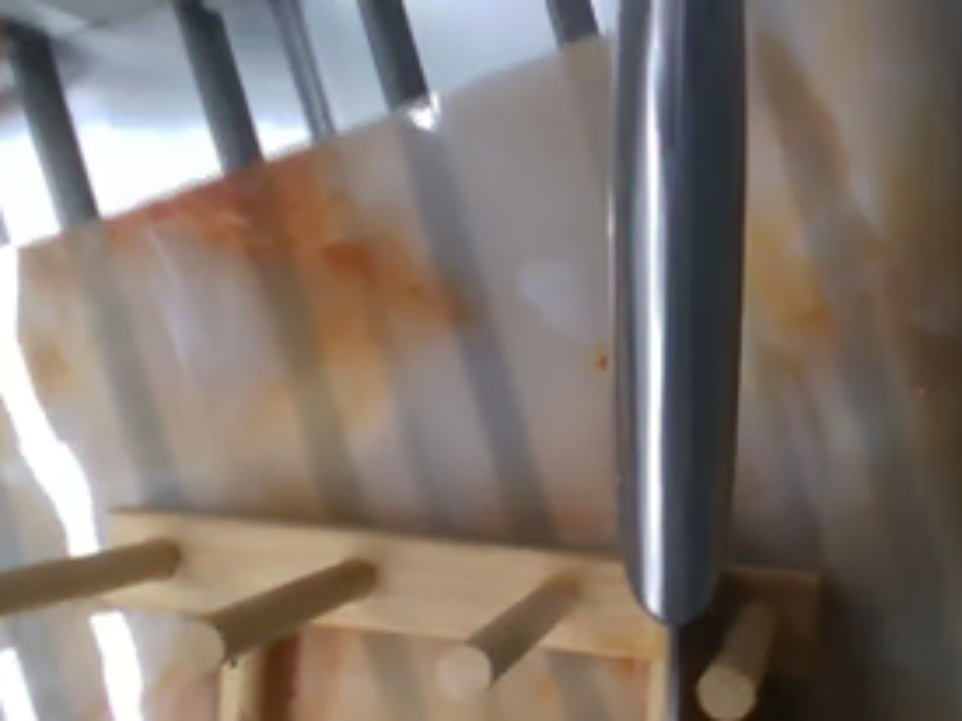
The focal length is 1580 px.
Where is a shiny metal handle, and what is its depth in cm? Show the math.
Location: (680, 57)
Endpoints: (613, 269), (739, 269)
Size in pixels = 739 - 613 = 126 px
Actual size: about 2.0 cm
Distance from the camera = focal length * actual size / size in pixels = 1580 * 2.0 / 126 = 25.1 cm
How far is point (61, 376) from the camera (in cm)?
35.9
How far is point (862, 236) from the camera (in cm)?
33.7
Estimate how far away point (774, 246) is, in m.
0.339
